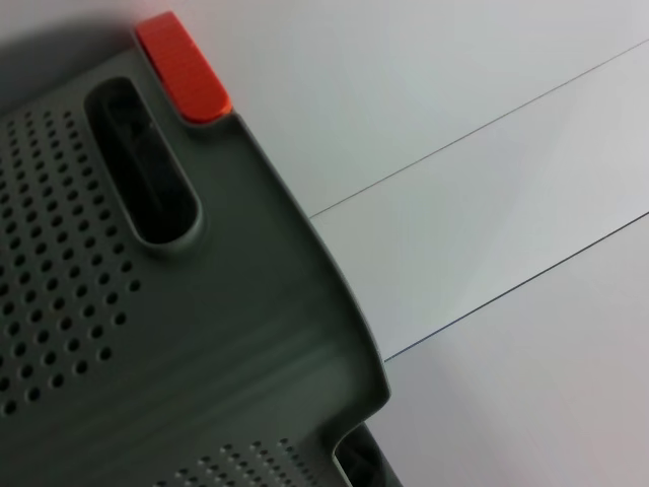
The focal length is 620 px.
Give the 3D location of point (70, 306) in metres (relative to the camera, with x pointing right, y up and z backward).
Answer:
(-0.099, -0.024, -0.250)

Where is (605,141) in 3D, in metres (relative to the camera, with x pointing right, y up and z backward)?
(0.335, 0.123, -0.725)

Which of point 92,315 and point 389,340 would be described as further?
point 389,340

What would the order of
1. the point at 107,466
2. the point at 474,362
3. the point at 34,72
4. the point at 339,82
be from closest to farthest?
the point at 107,466
the point at 34,72
the point at 339,82
the point at 474,362

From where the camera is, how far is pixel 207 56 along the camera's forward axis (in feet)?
1.336

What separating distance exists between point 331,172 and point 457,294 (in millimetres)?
367

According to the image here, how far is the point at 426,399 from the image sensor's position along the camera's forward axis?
0.849 metres

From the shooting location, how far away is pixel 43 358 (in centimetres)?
24.3

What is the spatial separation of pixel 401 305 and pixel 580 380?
280 millimetres

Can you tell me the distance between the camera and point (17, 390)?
23.8 cm

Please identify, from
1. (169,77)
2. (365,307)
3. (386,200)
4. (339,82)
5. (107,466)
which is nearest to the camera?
(107,466)

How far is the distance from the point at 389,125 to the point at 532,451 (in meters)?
0.511

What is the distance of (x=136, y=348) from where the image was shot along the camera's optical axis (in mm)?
239

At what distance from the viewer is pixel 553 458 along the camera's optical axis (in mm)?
806

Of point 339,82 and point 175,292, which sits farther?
point 339,82

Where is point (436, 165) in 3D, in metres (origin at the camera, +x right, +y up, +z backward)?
(0.117, 0.080, -0.609)

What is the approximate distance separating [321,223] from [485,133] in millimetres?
184

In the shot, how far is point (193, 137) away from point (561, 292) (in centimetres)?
75.8

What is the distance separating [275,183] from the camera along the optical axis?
25.5 cm

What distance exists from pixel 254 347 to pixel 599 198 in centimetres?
71.5

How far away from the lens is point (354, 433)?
1.505ft

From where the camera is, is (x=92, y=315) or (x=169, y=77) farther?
(x=169, y=77)

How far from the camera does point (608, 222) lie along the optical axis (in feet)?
2.941
